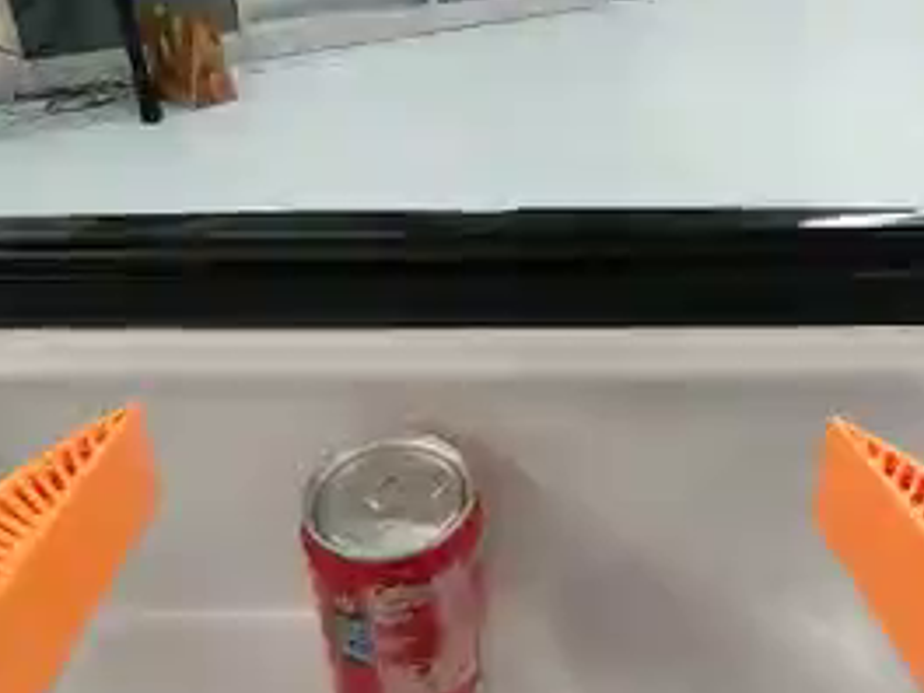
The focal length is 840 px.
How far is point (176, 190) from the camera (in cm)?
238.9
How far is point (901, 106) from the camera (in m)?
2.762
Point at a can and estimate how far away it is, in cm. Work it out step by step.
Pixel: (397, 519)
Edge pixels: (315, 587), (479, 581)
Apparent size = √((479 − 315)² + (587 − 581)²) = 164 px
Physical size ≈ 4.9 cm
Distance = focal length × physical size / apparent size = 840 × 4.9 / 164 = 25.1 cm
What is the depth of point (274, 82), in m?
3.284
